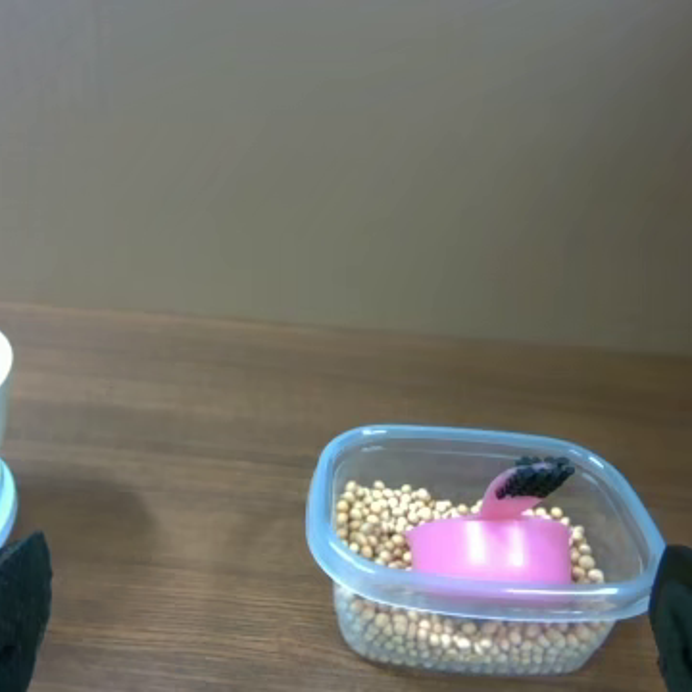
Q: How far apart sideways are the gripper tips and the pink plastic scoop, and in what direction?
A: Right: 0.06m
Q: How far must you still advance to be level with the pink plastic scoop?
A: About 0.13m
